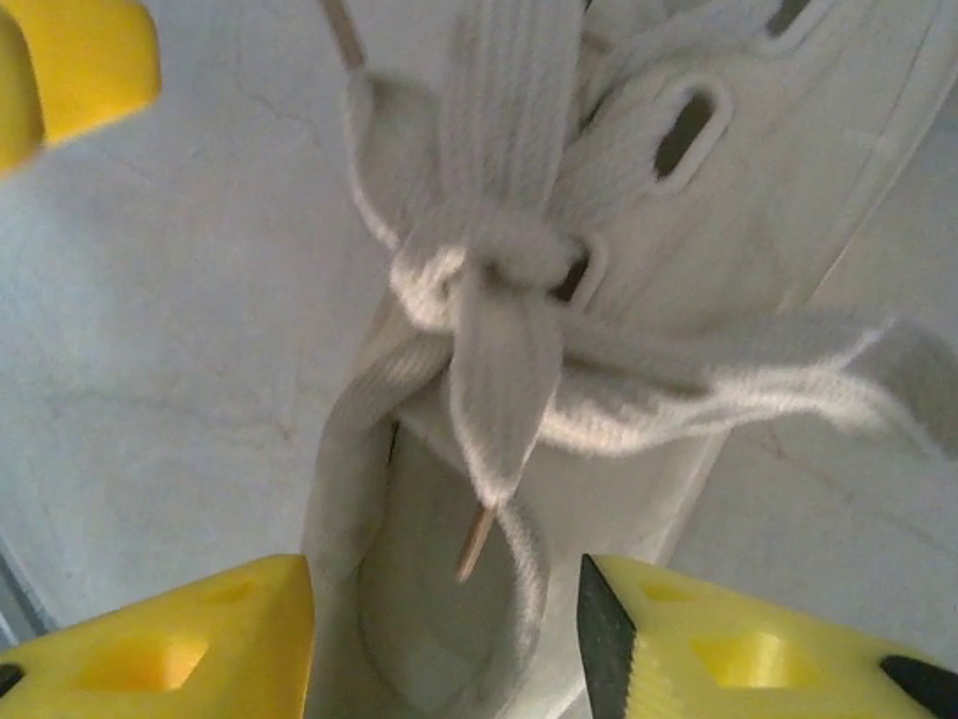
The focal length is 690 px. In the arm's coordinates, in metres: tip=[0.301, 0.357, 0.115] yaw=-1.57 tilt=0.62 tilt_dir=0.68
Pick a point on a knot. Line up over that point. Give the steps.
Knot: at (503, 241)
Spot straight below the gripper: (496, 550)
Error right in the picture ≈ 0.008 m
Error up in the picture ≈ 0.047 m
Picture right, in the arm's axes = (cos(yaw), sin(yaw)) = (cos(-1.57), sin(-1.57)) = (0.001, -1.000)
Picture up, in the arm's axes = (-sin(yaw), cos(yaw)) = (1.000, 0.001)
Move = error right × picture right + error up × picture up = 0.008 × (0.001, -1.000) + 0.047 × (1.000, 0.001) = (0.047, -0.008) m
Target = tip + move = (0.301, 0.357) + (0.047, -0.008) = (0.348, 0.349) m
Length of the move = √(0.047² + (-0.008)²) = 0.048 m
Lined up already (within 0.02 m)? 0.048 ≥ 0.02, so no
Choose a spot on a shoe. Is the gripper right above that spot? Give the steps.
Shoe: at (672, 118)
Spot straight below the gripper: (496, 550)
Error right in the picture ≈ 0.027 m
Error up in the picture ≈ 0.070 m
Picture right, in the arm's axes = (cos(yaw), sin(yaw)) = (cos(-1.57), sin(-1.57)) = (0.001, -1.000)
Picture up, in the arm's axes = (-sin(yaw), cos(yaw)) = (1.000, 0.001)
Move = error right × picture right + error up × picture up = 0.027 × (0.001, -1.000) + 0.070 × (1.000, 0.001) = (0.070, -0.027) m
Target = tip + move = (0.301, 0.357) + (0.070, -0.027) = (0.371, 0.330) m
Length of the move = √(0.070² + (-0.027)²) = 0.075 m
Lined up (within 0.02 m)? 0.075 ≥ 0.02, so no
